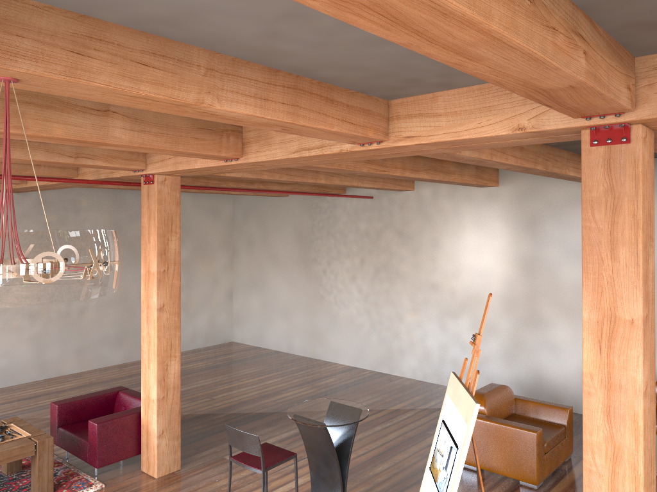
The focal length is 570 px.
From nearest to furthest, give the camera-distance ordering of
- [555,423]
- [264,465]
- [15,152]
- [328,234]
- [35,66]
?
[35,66] < [264,465] < [15,152] < [555,423] < [328,234]

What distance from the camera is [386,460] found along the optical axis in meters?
6.18

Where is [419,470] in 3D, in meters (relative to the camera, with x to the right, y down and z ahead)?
(0.95, 2.62, 5.92)

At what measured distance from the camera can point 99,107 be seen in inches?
149

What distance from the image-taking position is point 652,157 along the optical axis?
120 inches

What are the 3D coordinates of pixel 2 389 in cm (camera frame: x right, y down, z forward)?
(-510, 265, 888)

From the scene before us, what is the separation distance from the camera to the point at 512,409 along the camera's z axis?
6.43 meters

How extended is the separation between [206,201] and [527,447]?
27.1ft

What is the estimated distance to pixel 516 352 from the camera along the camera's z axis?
8.26m

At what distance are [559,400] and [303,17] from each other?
729 centimetres

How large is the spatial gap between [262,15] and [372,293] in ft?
26.6

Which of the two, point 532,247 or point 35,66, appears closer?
point 35,66

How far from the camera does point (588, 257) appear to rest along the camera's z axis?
3032 mm

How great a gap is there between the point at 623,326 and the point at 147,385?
462 cm

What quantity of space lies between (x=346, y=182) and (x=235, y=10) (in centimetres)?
593

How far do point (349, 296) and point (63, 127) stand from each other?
7.29m

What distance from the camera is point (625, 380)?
9.55 feet

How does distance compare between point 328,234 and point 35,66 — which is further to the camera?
point 328,234

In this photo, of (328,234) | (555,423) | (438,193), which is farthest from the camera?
(328,234)

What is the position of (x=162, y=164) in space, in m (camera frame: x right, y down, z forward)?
(-1.60, -0.53, 5.48)

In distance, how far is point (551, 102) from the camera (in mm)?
2573

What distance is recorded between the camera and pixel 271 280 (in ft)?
38.2

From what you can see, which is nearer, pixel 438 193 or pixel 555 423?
pixel 555 423
